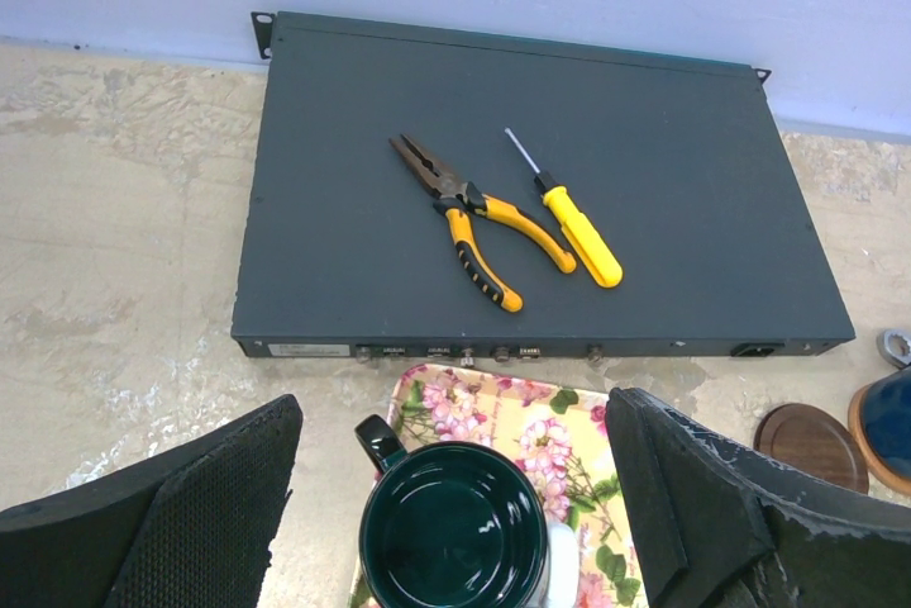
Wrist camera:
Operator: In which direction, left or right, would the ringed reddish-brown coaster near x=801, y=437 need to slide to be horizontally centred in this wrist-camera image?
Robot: Left.
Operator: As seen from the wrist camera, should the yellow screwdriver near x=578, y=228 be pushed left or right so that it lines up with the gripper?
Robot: Left.
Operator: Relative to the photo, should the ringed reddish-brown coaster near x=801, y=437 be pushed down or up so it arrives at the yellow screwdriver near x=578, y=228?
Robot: Up.
